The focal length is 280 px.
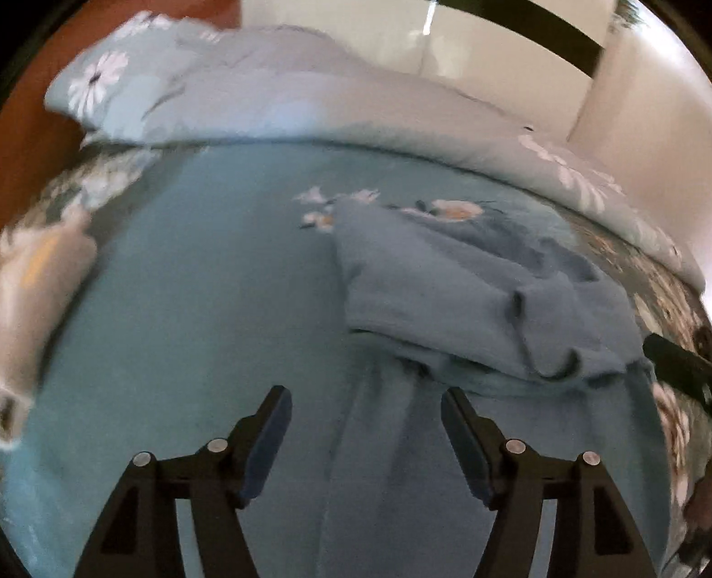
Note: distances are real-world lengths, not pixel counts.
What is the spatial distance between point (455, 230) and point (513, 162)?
0.25m

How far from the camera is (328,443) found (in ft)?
0.42

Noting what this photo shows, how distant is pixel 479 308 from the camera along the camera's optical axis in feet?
0.47

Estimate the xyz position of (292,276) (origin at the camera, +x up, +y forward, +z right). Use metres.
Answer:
(0.009, 0.200, -0.046)

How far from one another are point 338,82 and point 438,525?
68.1 cm

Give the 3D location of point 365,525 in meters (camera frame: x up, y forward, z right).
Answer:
(-0.109, 0.096, 0.004)

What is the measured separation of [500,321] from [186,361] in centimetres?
18.7

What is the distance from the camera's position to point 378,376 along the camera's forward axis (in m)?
0.15

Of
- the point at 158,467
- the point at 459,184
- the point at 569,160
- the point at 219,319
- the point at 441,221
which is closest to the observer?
the point at 158,467

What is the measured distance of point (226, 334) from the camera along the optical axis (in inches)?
6.38

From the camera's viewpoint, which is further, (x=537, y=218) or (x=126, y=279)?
(x=537, y=218)

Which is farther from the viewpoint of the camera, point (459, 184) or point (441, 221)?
point (459, 184)

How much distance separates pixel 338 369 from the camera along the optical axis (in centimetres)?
15.7

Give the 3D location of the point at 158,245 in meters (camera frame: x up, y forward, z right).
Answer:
(0.044, 0.205, -0.178)

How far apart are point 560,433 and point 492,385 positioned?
2.70 inches

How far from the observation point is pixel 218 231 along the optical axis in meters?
0.22

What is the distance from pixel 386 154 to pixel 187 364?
36.1 cm

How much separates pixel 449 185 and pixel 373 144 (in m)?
0.12

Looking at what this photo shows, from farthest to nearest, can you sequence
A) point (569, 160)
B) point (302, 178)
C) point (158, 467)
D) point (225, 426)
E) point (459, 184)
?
point (569, 160)
point (459, 184)
point (302, 178)
point (225, 426)
point (158, 467)

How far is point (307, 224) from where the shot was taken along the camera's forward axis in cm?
24.2

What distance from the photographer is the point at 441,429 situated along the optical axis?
0.421 feet

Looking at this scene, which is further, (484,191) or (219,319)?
(484,191)

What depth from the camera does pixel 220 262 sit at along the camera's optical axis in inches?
7.90
